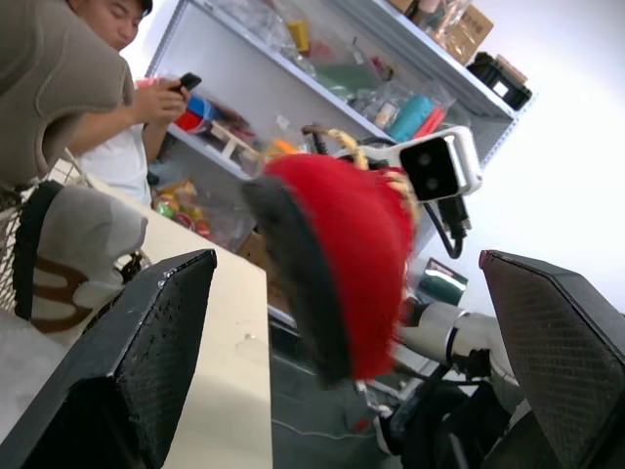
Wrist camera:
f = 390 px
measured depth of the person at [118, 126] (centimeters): 97
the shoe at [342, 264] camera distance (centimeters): 11
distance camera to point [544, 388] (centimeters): 8
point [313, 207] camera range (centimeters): 11
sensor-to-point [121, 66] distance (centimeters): 20
